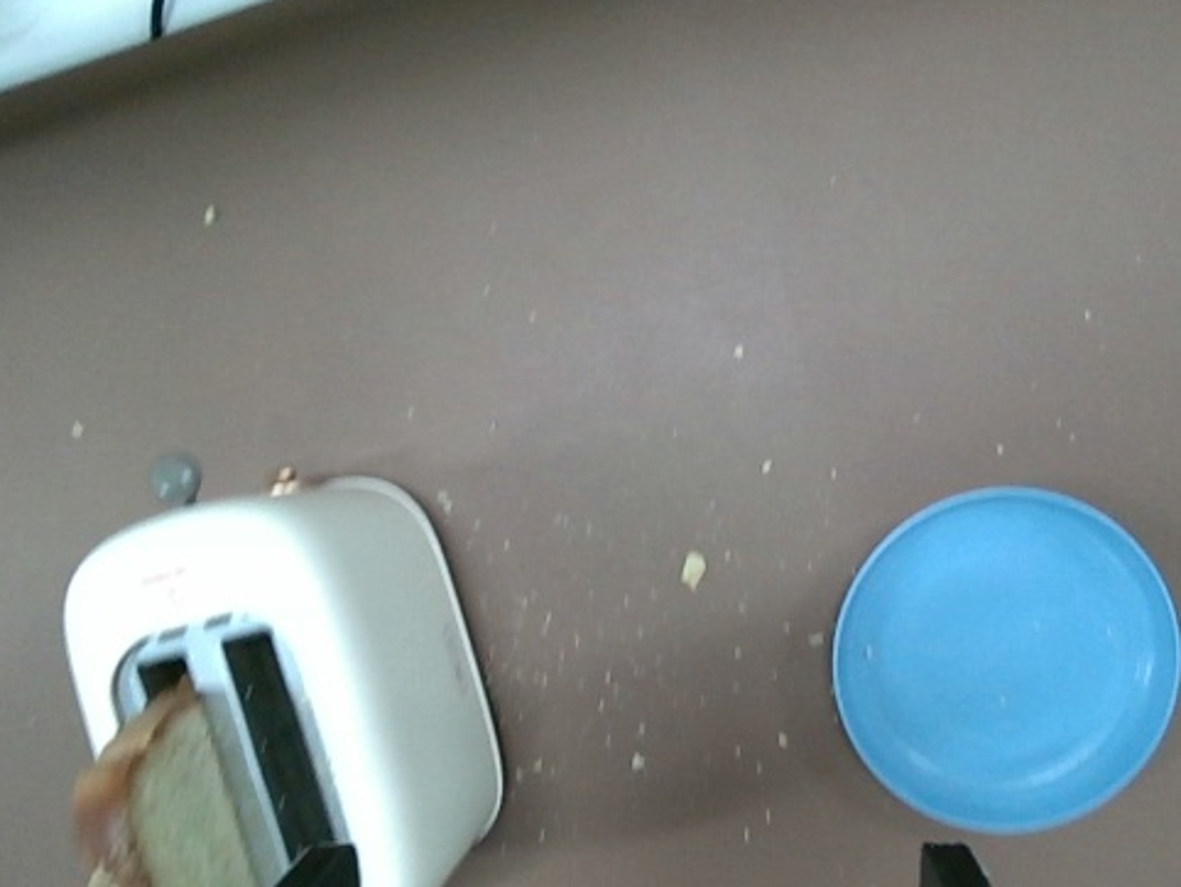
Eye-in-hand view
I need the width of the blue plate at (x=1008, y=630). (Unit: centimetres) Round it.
I'd estimate 20 cm.
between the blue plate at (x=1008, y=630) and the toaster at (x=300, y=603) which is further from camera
The blue plate is further away.
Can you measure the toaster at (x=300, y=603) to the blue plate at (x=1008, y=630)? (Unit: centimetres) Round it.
roughly 39 cm
